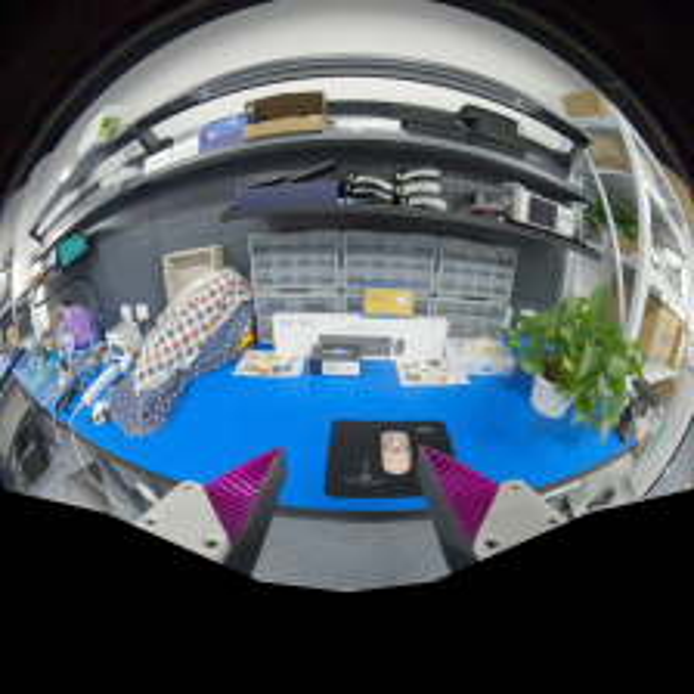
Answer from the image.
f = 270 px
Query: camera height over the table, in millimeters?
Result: The camera is at 433 millimetres.
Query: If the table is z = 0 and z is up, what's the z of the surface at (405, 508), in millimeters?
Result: Its height is 0 millimetres.
